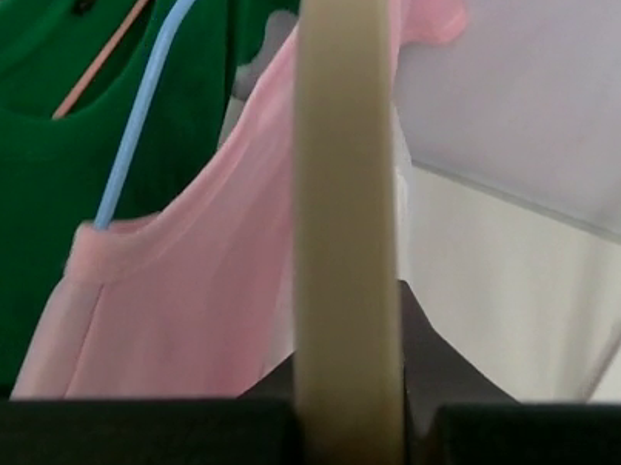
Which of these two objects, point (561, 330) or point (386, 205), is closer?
point (386, 205)

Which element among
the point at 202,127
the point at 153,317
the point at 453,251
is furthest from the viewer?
the point at 453,251

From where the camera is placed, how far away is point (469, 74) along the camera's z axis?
537 millimetres

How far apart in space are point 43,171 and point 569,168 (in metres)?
0.482

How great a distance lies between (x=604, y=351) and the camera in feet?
1.807

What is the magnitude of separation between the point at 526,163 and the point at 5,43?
0.491m

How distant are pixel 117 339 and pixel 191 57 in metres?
0.247

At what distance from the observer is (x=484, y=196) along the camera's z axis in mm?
642

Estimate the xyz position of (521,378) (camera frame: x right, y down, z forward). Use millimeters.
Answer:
(195, 135, 540)

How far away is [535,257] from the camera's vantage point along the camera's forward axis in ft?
1.981

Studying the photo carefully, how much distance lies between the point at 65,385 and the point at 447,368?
0.121m

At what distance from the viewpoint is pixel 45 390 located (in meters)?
0.168

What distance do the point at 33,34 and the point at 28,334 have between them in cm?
14.6

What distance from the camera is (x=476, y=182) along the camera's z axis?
2.125ft

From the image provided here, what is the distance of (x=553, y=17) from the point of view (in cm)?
45.3

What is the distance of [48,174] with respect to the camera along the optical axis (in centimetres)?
28.7

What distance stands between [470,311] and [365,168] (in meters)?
0.536

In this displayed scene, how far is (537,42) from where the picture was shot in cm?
47.8

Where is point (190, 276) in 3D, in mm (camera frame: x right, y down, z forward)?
(-42, 15, 218)

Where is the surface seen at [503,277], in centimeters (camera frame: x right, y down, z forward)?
(19.4, 4.6, 59.1)

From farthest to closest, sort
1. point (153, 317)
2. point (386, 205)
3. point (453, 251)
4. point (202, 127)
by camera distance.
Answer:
point (453, 251) > point (202, 127) > point (153, 317) > point (386, 205)

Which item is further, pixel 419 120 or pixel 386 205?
pixel 419 120

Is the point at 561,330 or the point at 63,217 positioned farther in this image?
the point at 561,330
